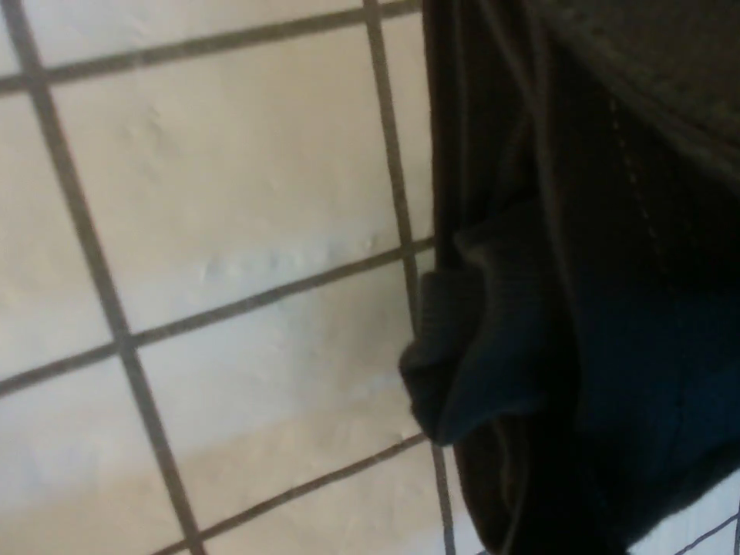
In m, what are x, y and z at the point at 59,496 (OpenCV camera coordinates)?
(-0.044, 0.031, 0.102)

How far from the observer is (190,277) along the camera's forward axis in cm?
9.9

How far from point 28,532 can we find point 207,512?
0.03m

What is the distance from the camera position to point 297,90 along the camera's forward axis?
0.10 metres

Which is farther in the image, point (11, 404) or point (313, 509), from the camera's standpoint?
point (313, 509)

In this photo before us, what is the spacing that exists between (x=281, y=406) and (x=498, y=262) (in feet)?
0.14

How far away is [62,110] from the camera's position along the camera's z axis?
86 mm

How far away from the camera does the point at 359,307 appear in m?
0.11

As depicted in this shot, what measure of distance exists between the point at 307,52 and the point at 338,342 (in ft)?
0.15

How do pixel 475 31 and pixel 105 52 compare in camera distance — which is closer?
pixel 105 52

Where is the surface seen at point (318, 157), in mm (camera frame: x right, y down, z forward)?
(-7, -17, 102)

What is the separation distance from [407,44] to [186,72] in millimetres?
32

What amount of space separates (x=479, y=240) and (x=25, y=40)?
0.07 metres

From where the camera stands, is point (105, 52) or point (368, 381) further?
point (368, 381)

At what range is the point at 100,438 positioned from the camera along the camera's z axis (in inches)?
3.99

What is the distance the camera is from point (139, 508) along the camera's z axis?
0.11 meters

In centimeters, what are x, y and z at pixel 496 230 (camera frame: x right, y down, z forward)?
(2.1, -0.8, 11.4)

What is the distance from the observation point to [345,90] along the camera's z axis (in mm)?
100

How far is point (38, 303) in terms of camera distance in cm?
9.1

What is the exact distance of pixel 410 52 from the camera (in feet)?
0.34
